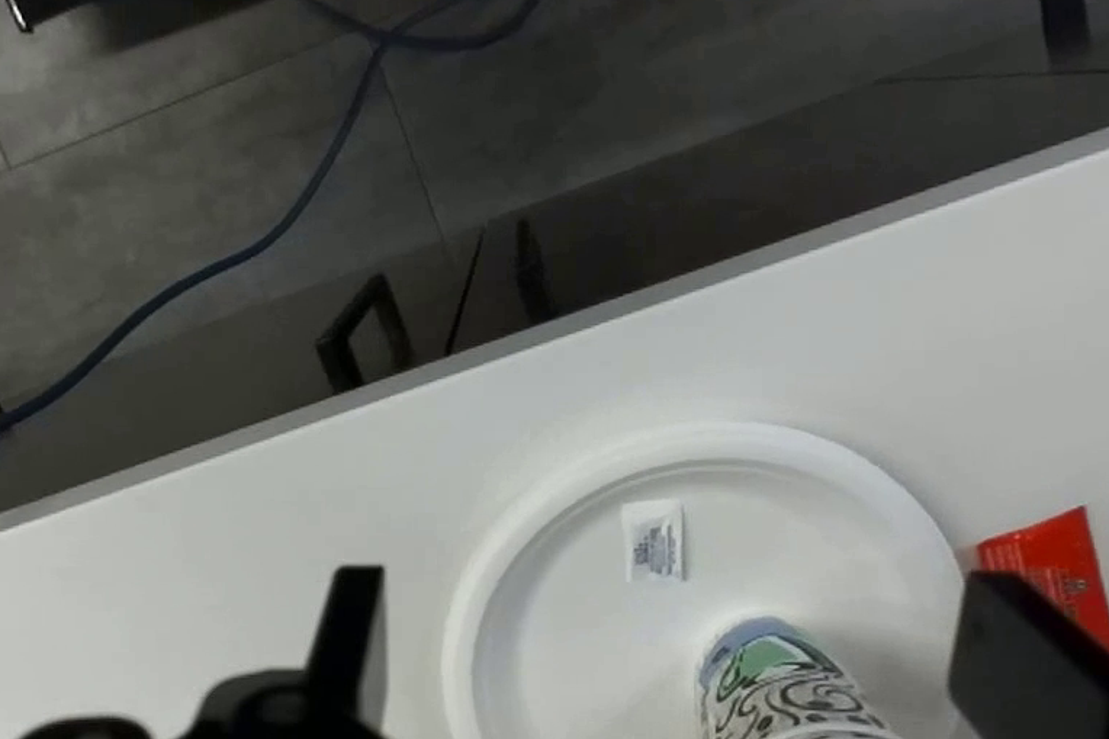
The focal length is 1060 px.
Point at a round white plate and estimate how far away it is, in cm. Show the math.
Pixel: (817, 548)
Endpoints: (447, 711), (945, 541)
Apparent span = √((945 - 447)² + (711 - 541)²) = 526 px
Actual span ≈ 22.6 cm
Depth = focal length · actual span / apparent span = 1060 · 22.6 / 526 = 45.5 cm
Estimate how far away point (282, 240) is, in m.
1.33
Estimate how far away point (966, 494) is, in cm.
45.7
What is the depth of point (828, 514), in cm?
45.4
